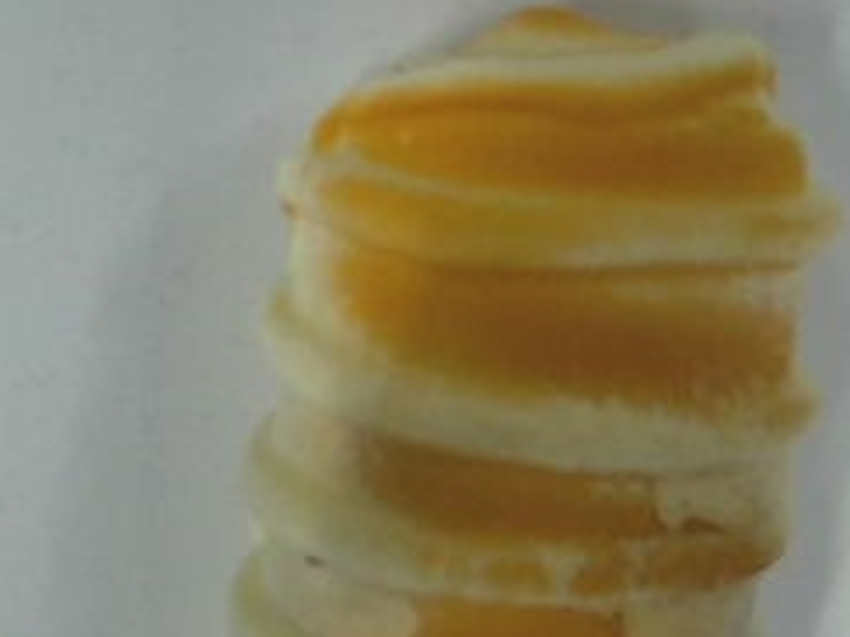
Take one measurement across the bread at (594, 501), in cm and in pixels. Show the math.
True size ≈ 6.4 cm
Edges: (249, 461), (791, 524)
Size in pixels = √((791 - 249)² + (524 - 461)²) = 546 px
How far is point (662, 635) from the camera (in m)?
0.18
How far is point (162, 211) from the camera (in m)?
0.21
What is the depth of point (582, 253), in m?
0.17
